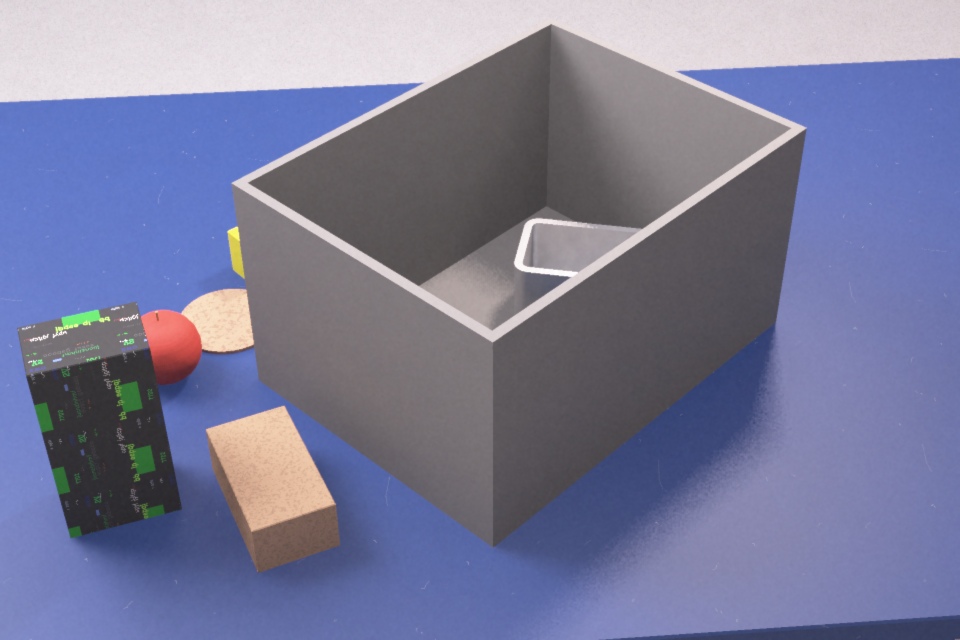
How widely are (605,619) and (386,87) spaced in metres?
0.843

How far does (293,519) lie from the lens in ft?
3.762

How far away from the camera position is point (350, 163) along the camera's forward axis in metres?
1.293

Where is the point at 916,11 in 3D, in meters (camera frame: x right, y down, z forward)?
(1.145, -0.809, 3.800)

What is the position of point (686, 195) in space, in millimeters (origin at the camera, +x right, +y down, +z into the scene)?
(199, -120, 1400)

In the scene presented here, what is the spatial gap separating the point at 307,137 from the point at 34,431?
528 millimetres

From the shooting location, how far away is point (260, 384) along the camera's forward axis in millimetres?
1343

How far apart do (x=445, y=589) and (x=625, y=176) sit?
1.625 feet

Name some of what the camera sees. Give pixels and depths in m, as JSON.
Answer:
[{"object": "coaster", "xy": [222, 321], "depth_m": 1.408}]

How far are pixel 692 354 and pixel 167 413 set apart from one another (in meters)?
0.477

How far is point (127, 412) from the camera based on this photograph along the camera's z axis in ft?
3.731

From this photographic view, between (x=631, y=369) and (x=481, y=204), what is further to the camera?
(x=481, y=204)

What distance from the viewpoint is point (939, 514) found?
3.972ft

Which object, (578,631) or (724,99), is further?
(724,99)

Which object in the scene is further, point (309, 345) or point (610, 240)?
point (610, 240)

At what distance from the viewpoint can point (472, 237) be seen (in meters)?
1.482

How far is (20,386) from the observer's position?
1343 millimetres

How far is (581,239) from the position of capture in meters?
1.408
